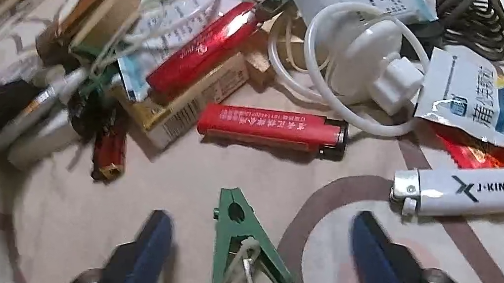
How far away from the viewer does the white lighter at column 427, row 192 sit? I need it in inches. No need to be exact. The depth is 5 in.
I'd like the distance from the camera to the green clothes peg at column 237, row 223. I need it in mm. Looks like 120 mm.
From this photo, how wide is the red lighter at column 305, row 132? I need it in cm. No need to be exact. 2 cm, roughly.
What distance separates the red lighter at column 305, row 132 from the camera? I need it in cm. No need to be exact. Maybe 15 cm.
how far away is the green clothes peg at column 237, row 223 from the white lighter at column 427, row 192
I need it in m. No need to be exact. roughly 0.08 m
